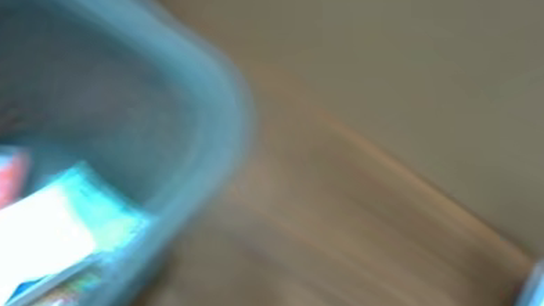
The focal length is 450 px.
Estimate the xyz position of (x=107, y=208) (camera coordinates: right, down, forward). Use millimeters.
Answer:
(-171, 59, 493)

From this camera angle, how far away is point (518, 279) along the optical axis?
594mm

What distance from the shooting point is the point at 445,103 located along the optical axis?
52.9 centimetres

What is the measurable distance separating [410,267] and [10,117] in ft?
1.622

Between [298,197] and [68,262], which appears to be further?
[298,197]

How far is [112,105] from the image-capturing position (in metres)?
0.387

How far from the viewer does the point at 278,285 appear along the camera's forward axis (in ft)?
1.745

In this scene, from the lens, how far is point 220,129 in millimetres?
296

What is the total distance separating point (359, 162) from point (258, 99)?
0.174 meters

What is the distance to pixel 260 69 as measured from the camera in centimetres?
68.1

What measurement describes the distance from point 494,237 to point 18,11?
0.620m

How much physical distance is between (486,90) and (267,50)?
0.987 feet

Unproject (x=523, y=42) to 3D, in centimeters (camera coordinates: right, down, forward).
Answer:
(24.8, -10.9, 42.1)

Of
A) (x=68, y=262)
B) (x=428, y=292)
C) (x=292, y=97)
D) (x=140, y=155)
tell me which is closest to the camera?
(x=140, y=155)

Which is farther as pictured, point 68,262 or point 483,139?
point 483,139

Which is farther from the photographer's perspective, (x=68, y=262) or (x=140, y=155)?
(x=68, y=262)

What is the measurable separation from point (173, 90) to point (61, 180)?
0.246 m

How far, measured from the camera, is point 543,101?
1.483 feet

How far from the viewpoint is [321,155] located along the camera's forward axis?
639 millimetres

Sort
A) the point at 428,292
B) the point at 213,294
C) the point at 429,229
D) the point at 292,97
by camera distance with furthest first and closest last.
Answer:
the point at 292,97 > the point at 429,229 > the point at 428,292 > the point at 213,294

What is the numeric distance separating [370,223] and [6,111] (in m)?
0.437

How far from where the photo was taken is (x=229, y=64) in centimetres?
69.4

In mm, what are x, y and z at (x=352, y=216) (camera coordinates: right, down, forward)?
(110, 86, 598)
